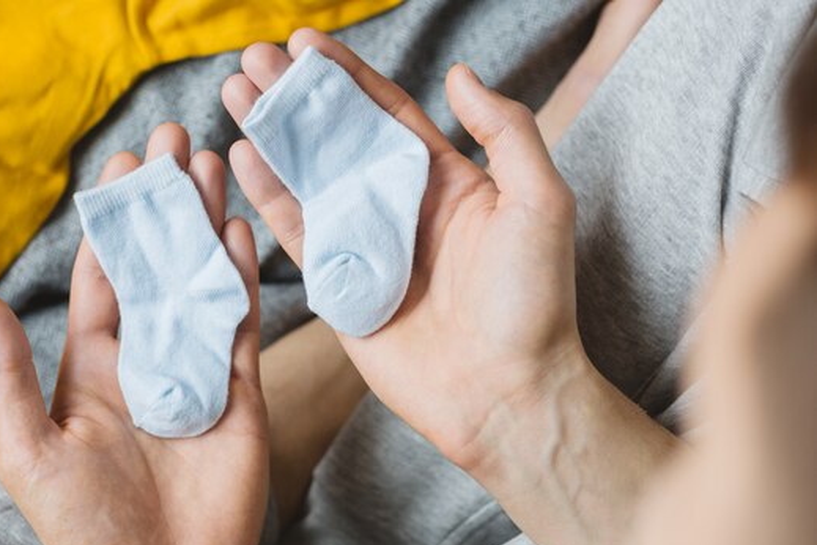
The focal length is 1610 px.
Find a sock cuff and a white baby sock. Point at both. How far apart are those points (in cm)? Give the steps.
Sock cuff: pixel (293, 93), depth ≈ 60.4 cm
White baby sock: pixel (343, 189), depth ≈ 61.4 cm
Difference in the image plane ≈ 4.0 cm
Depth difference = 61.4 - 60.4 = 1.0 cm
Distance = √(difference in the image plane² + depth difference²) = √(4.0² + 1.0²) = 4.1 cm
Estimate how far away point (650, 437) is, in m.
0.576
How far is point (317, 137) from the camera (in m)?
0.612
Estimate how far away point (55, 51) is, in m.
0.669
